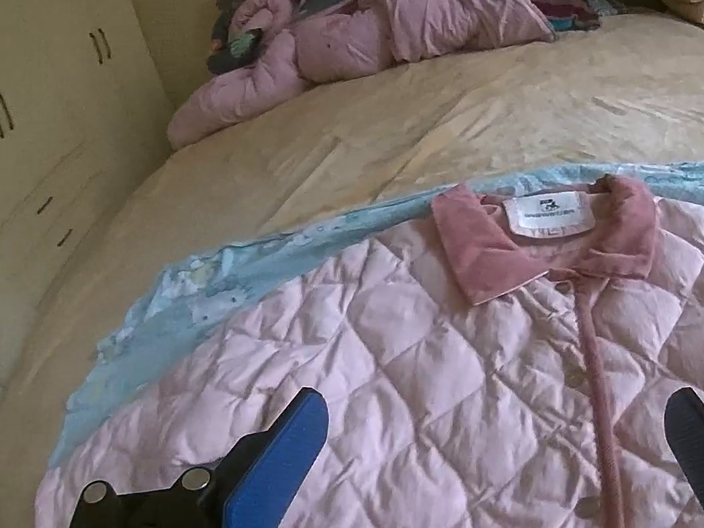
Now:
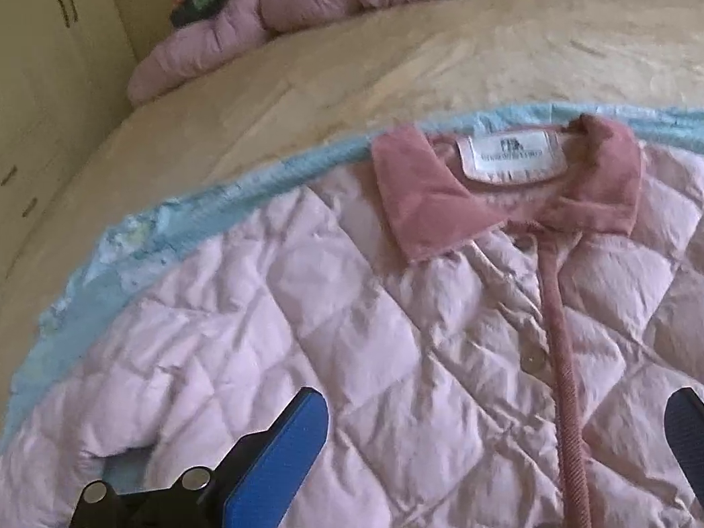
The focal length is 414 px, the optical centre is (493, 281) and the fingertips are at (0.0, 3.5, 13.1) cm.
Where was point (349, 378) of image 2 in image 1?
[428, 395]
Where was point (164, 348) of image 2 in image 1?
[259, 373]
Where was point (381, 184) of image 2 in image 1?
[444, 239]
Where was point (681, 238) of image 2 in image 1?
[688, 278]
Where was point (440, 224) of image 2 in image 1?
[495, 273]
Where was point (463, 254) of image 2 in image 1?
[515, 297]
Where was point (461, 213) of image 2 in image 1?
[512, 264]
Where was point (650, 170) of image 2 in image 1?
[663, 223]
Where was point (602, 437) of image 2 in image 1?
[628, 432]
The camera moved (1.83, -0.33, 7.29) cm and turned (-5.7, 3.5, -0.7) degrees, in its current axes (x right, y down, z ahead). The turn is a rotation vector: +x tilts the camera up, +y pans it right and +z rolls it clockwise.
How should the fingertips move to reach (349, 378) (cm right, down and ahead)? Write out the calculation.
Match in image 1: (428, 395)
Lens distortion: too large to triangulate
Estimated depth ~ 23.5 cm
Right of the camera ~ -8.8 cm
Down from the camera ~ 5.9 cm
From the fingertips = (right, down, depth) - fingertips = (-8.8, 5.9, 23.5) - (0.0, 3.5, 13.1) = (-8.8, 2.4, 10.4) cm
Would the fingertips close on that exact spot? no
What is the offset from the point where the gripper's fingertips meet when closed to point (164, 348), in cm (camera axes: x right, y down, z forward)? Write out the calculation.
Match in image 1: (259, 373)
Lens distortion: too large to triangulate
Estimated depth ~ 22.7 cm
Right of the camera ~ -23.8 cm
Down from the camera ~ 4.9 cm
From the fingertips = (right, down, depth) - fingertips = (-23.8, 4.9, 22.7) - (0.0, 3.5, 13.1) = (-23.8, 1.4, 9.6) cm
Would the fingertips close on that exact spot? no
